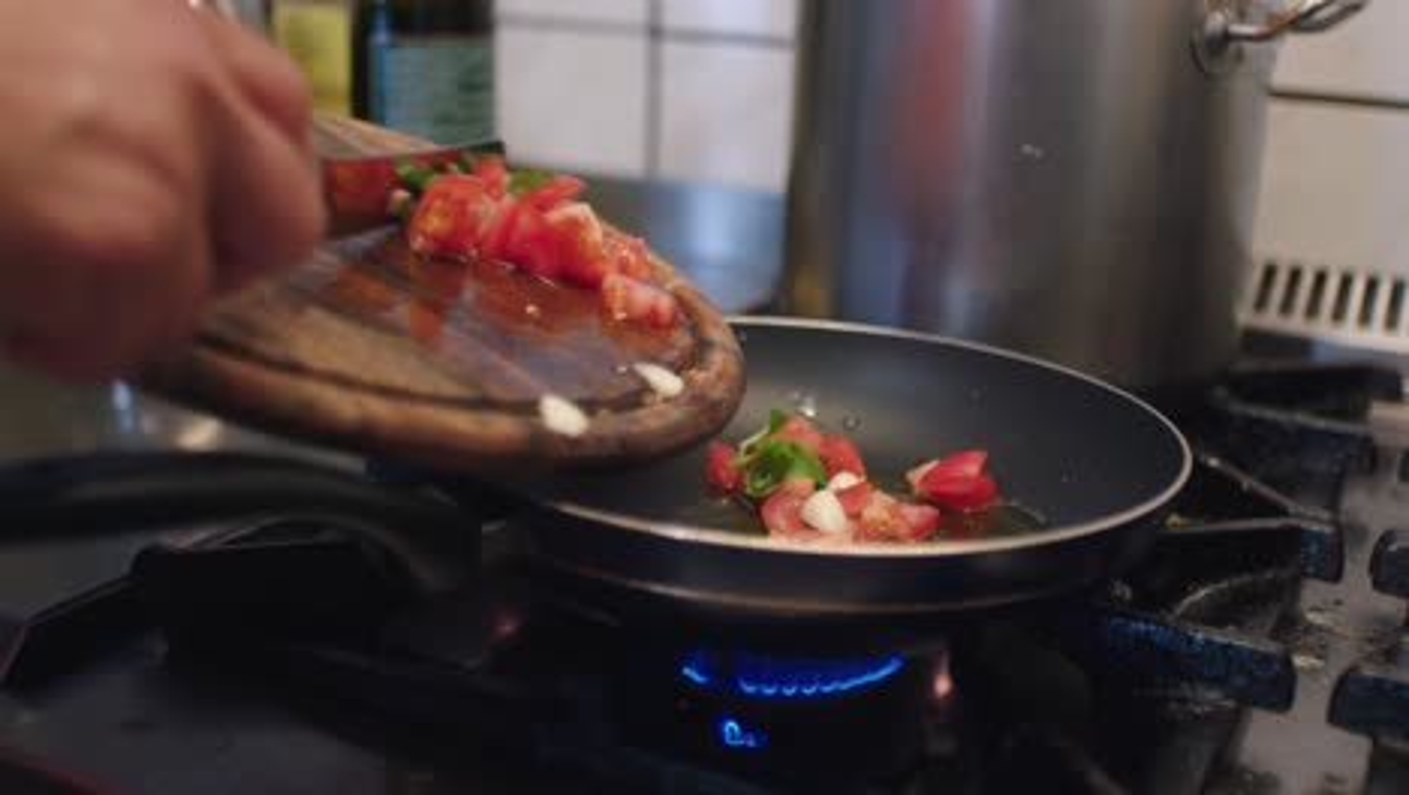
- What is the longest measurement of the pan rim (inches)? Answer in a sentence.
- The longest measurement of the pan rim is around 8.7 inches.
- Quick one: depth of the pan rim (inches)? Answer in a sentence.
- The pan rim is at a depth of 31.3 inches.
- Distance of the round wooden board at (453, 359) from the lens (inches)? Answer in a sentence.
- In this image, the depth of the round wooden board at (453, 359) is roughly 31.8 inches.
